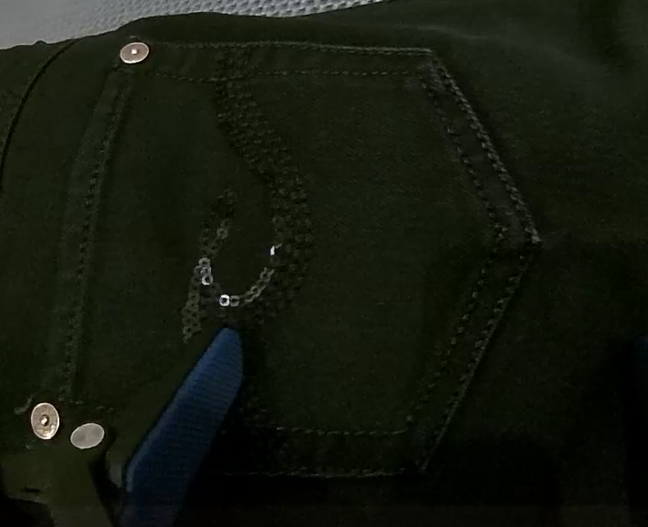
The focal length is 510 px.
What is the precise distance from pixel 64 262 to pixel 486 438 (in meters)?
0.115

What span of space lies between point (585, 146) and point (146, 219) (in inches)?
4.61

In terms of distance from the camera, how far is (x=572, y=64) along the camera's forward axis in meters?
0.124

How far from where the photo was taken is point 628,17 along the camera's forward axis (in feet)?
0.414

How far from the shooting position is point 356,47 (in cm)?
13.8

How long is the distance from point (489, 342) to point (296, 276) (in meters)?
0.048

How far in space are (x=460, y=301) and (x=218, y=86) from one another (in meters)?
0.091

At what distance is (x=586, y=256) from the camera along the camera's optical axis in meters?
0.107

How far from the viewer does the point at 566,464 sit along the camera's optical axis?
9.5cm

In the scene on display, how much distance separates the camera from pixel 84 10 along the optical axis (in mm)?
239

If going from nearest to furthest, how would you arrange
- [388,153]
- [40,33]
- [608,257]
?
1. [608,257]
2. [388,153]
3. [40,33]

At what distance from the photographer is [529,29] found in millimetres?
136

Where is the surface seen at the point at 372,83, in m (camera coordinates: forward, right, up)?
(0.133, 0.012, 0.049)

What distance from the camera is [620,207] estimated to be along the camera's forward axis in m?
0.108

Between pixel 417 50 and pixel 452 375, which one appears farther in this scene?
pixel 417 50

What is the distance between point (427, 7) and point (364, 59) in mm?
42

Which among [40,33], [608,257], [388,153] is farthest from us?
[40,33]

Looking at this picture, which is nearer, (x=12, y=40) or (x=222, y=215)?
(x=222, y=215)

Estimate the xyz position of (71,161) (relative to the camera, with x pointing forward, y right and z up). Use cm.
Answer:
(13.6, -7.6, 2.6)

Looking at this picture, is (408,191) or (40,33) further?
(40,33)

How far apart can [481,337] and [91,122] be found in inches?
4.92

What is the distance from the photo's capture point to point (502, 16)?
0.469 feet

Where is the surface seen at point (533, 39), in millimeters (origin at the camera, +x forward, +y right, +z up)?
(133, 62, 67)
